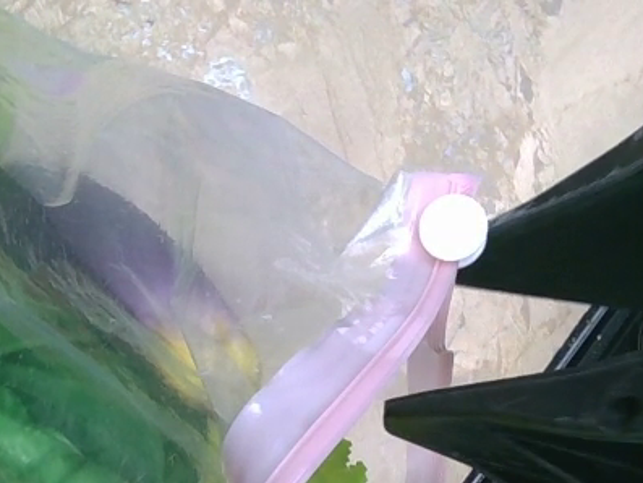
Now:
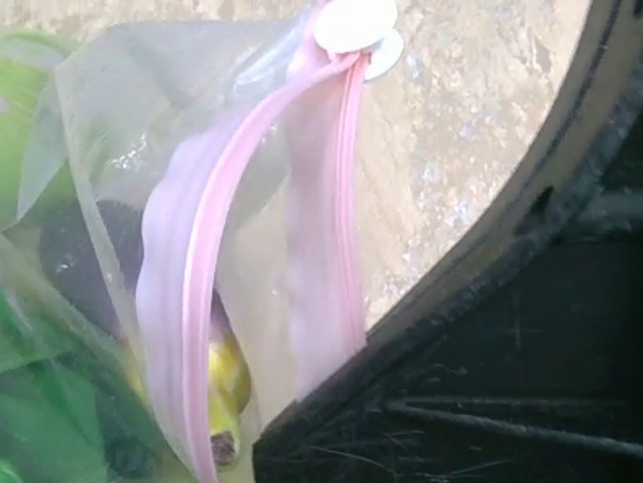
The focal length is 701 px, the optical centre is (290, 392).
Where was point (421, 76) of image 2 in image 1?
[414, 91]
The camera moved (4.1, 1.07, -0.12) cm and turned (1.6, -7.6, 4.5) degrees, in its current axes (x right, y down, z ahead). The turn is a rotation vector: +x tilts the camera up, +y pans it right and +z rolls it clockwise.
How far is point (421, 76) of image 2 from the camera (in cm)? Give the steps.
Same point in image 1: (414, 91)
Lens distortion: small
Without the rotation = (414, 91) rotated by (-1.6, 7.6, -4.5) degrees = (486, 93)
Shift in x = 486 - 421 = 65 px
Pixels from centre = 486 - 290 = 196 px
Depth = (focal length * move right - pixels from centre * move ahead) / shift = (701 * 4.1 - 196 * (-0.12)) / 65 = (2874.1 - (-23.52)) / 65 = 2897.62 / 65 = 44.6 cm
